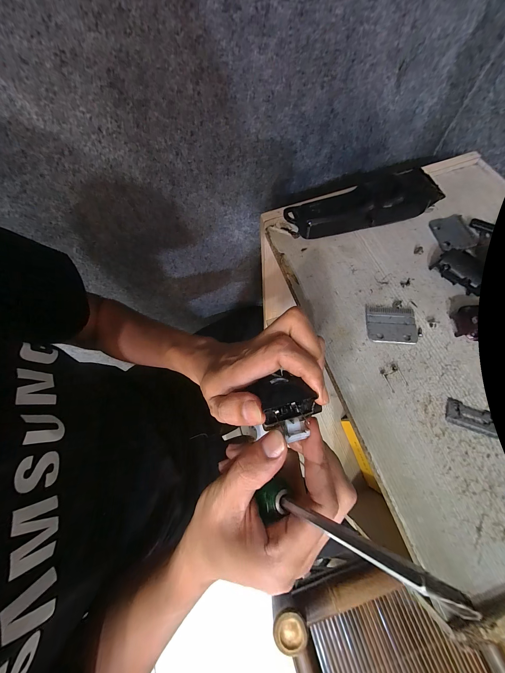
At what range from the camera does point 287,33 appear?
0.836ft

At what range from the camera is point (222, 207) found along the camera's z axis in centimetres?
41.9

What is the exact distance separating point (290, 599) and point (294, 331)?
676 mm

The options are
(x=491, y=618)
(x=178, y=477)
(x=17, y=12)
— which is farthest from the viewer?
(x=178, y=477)

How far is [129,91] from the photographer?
0.256 meters

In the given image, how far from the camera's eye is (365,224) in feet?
0.888

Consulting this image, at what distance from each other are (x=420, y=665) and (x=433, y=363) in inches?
31.76

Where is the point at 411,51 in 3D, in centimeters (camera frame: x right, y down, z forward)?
(20.7, -37.3, 30.6)

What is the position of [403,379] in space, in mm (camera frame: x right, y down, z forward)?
(141, 40, 218)

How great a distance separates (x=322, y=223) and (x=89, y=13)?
0.278 m

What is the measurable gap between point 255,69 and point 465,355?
387 millimetres

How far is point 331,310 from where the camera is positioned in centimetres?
24.8

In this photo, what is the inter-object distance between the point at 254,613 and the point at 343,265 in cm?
155.8

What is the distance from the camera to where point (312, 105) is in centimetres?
32.3

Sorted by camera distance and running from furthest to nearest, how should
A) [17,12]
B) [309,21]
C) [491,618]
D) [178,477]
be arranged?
[178,477], [309,21], [17,12], [491,618]

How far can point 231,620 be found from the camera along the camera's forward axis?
105.8cm

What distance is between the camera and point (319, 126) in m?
0.352

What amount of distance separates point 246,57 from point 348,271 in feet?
0.864

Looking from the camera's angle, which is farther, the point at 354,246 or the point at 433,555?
the point at 354,246

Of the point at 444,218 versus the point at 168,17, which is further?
the point at 444,218

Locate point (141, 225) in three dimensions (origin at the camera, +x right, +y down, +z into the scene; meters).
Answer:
(-0.186, -0.188, 0.394)

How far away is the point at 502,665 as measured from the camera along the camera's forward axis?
0.491m

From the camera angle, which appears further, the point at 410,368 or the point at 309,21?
the point at 309,21
